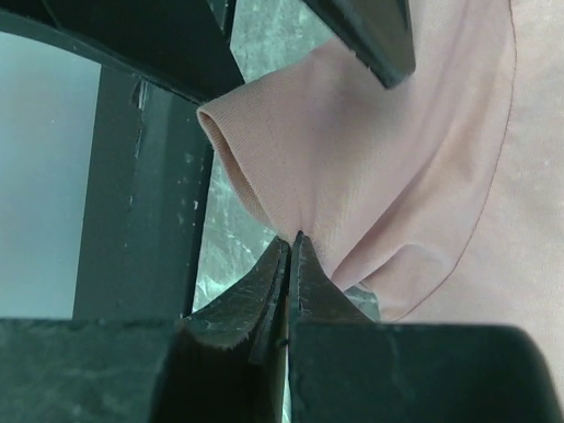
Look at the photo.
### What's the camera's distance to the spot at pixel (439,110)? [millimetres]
186 millimetres

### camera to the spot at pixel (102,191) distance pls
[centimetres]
34.8 centimetres

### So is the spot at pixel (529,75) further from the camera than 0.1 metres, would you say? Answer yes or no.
yes

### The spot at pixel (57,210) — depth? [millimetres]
383 millimetres

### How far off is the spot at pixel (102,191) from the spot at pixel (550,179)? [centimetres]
30.9 centimetres

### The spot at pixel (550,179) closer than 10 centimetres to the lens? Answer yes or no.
no

